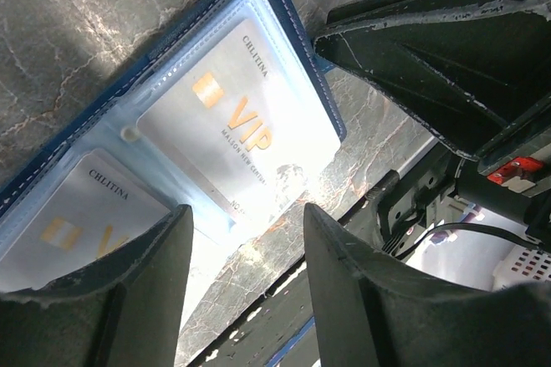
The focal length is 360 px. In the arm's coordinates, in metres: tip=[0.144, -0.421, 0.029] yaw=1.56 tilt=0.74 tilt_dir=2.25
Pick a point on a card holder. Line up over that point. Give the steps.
Card holder: pixel (115, 133)
Spot straight below the gripper: (233, 203)
Gap right in the image ≈ -0.042 m
Gap up in the image ≈ 0.041 m
Image right, in the arm's axes = (cos(yaw), sin(yaw)) = (cos(1.56), sin(1.56)) = (0.011, 1.000)
Image up, in the arm's axes = (-sin(yaw), cos(yaw)) = (-1.000, 0.011)
Move = gap right × image right + gap up × image up = -0.042 × (0.011, 1.000) + 0.041 × (-1.000, 0.011) = (-0.041, -0.042) m
Goal = tip + move = (0.144, -0.421) + (-0.041, -0.042) = (0.103, -0.463) m
Length of the move = √((-0.041)² + (-0.042)²) = 0.059 m
Already lined up (within 0.02 m)? 0.059 ≥ 0.02, so no
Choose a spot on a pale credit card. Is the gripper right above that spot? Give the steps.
Pale credit card: pixel (231, 124)
Spot straight below the gripper: (233, 203)
Gap right in the image ≈ 0.000 m
Gap up in the image ≈ 0.037 m
Image right, in the arm's axes = (cos(yaw), sin(yaw)) = (cos(1.56), sin(1.56)) = (0.011, 1.000)
Image up, in the arm's axes = (-sin(yaw), cos(yaw)) = (-1.000, 0.011)
Move = gap right × image right + gap up × image up = 0.000 × (0.011, 1.000) + 0.037 × (-1.000, 0.011) = (-0.037, 0.000) m
Goal = tip + move = (0.144, -0.421) + (-0.037, 0.000) = (0.107, -0.421) m
Length of the move = √((-0.037)² + 0.000²) = 0.037 m
Lined up (within 0.02 m)? 0.037 ≥ 0.02, so no
